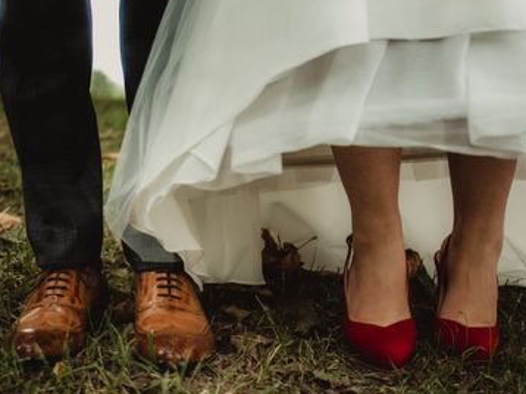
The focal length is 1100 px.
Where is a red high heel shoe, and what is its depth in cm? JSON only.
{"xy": [379, 335], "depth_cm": 143.5}
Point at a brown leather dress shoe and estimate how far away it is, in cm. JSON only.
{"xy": [59, 312], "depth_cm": 139.9}
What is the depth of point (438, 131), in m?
1.262
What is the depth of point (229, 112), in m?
1.294
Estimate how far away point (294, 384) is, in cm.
139.2
